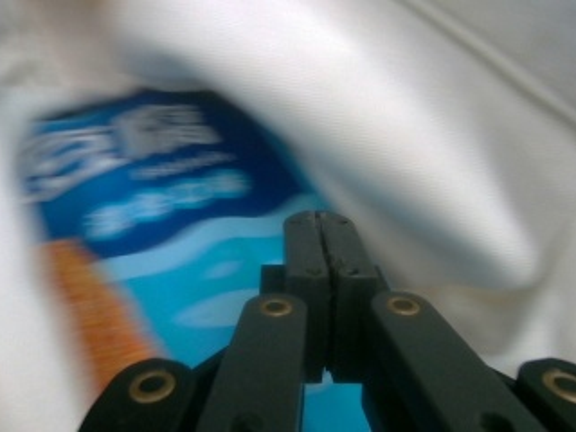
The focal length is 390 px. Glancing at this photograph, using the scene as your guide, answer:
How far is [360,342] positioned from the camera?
0.253 feet

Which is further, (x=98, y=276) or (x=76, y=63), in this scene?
(x=76, y=63)

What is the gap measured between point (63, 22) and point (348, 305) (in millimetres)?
214

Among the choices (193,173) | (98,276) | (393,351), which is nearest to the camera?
(393,351)

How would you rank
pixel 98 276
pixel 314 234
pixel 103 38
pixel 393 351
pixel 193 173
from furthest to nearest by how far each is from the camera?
pixel 103 38 > pixel 193 173 > pixel 98 276 > pixel 314 234 > pixel 393 351

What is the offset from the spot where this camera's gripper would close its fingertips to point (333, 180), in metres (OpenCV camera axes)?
(0.013, -0.021, 0.049)

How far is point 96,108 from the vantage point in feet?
0.602

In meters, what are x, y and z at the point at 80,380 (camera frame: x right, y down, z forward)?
(-0.063, 0.050, 0.116)

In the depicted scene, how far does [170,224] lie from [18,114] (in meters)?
0.099

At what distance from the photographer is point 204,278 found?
133mm

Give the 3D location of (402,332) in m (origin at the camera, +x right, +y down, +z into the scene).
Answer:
(0.018, 0.018, 0.062)

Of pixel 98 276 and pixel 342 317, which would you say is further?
pixel 98 276

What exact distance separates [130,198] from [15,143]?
0.216ft

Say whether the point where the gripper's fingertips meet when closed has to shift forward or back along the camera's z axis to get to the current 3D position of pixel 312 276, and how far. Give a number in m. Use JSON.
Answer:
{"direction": "back", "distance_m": 0.035}

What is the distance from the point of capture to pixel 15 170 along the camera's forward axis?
0.161 metres

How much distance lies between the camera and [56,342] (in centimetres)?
12.4

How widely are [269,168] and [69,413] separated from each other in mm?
114

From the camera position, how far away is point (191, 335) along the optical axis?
121mm

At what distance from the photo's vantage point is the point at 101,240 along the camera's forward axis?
140mm

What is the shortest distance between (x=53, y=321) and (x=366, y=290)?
0.108 m

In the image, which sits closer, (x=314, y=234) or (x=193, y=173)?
(x=314, y=234)

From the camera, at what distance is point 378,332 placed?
0.065 metres

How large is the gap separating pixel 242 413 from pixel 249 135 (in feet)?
0.497

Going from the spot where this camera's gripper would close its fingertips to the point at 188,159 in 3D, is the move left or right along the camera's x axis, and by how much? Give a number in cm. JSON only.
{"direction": "left", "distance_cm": 4.9}

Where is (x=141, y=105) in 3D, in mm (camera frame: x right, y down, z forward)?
(-71, -54, 188)

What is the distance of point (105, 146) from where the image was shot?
0.168m

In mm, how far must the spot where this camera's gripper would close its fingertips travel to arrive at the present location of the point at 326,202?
58
